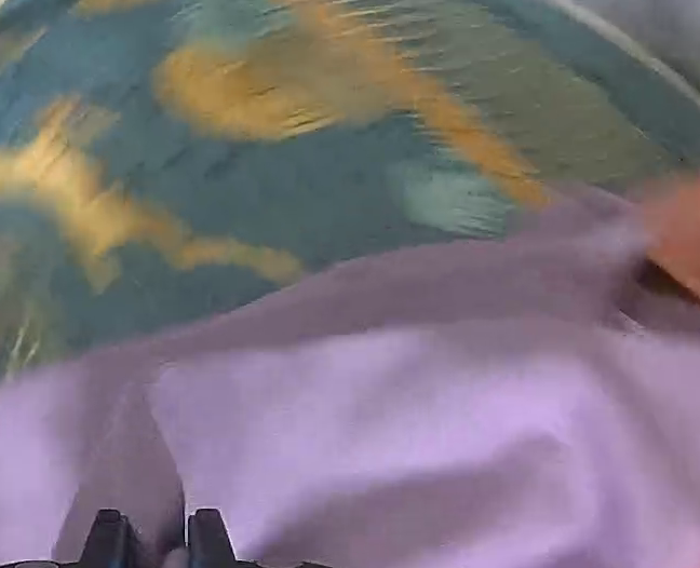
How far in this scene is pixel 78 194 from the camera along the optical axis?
0.37 m

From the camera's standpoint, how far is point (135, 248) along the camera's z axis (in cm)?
36.1

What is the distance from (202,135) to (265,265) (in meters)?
0.09

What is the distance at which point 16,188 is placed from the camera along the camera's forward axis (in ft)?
1.20

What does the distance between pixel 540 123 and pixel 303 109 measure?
0.503ft

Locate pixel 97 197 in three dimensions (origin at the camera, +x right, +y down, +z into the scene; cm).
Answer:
(-12.0, -4.3, 37.3)

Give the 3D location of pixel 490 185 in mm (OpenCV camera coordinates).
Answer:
(80, -55, 446)

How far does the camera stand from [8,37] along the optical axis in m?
0.44

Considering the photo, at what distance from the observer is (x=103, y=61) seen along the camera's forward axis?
43.3 cm

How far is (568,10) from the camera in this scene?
56.5 centimetres

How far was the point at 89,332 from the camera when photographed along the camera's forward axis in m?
0.33

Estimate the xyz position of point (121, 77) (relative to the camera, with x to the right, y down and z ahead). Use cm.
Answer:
(-12.3, -11.7, 42.6)

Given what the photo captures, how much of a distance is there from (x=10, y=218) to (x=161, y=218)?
0.07 meters

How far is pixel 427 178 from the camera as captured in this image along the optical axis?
1.428 feet

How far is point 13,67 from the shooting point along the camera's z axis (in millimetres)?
419
